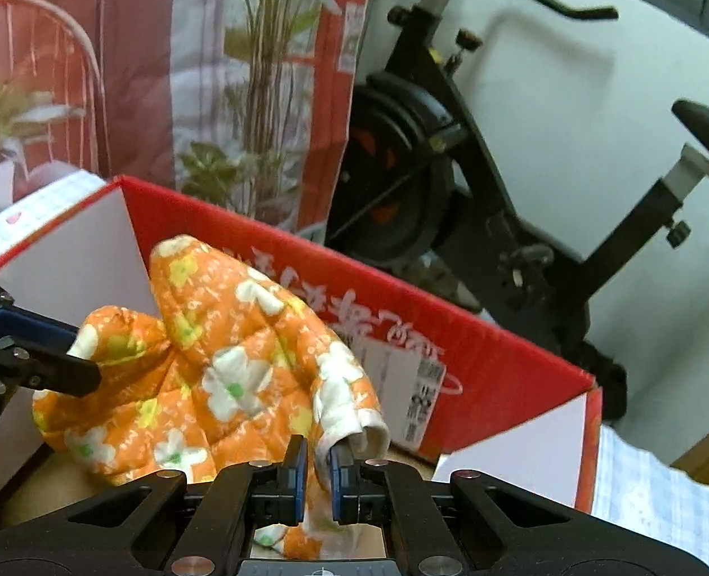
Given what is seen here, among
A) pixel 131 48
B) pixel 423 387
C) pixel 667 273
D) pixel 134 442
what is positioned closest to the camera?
pixel 134 442

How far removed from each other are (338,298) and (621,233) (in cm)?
67.1

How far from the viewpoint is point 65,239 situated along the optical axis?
0.687ft

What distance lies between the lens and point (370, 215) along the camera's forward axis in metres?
1.064

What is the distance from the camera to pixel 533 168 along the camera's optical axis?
100.3cm

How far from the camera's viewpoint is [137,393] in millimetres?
195

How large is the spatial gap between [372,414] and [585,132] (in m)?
1.023

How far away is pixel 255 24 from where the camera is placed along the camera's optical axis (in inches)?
23.23

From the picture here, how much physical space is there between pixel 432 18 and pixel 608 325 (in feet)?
2.857

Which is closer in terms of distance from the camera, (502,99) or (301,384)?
(301,384)

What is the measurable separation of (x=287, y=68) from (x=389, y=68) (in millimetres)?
289

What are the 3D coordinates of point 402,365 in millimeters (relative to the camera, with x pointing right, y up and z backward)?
(26, -41, -221)

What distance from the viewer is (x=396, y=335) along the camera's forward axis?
213 mm

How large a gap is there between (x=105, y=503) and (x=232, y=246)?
0.179 meters

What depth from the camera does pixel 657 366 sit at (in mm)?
915

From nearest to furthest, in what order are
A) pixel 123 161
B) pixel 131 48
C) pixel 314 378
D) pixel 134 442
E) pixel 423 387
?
pixel 314 378 < pixel 134 442 < pixel 423 387 < pixel 131 48 < pixel 123 161

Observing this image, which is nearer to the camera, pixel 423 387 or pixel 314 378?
pixel 314 378

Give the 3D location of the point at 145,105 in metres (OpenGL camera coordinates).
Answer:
(-0.308, 0.292, -0.546)

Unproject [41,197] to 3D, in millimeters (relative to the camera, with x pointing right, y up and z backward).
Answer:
(-411, 139, -441)

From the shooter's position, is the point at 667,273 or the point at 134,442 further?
the point at 667,273

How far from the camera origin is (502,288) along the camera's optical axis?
3.029 ft

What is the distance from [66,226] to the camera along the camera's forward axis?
0.685ft

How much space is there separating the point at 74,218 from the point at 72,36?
39.9 centimetres
